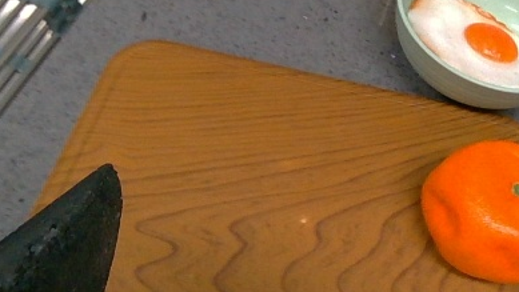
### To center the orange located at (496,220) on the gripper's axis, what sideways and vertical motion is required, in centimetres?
Right 9.0 centimeters, down 11.6 centimeters

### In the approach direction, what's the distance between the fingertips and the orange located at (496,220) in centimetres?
Approx. 11.1 centimeters

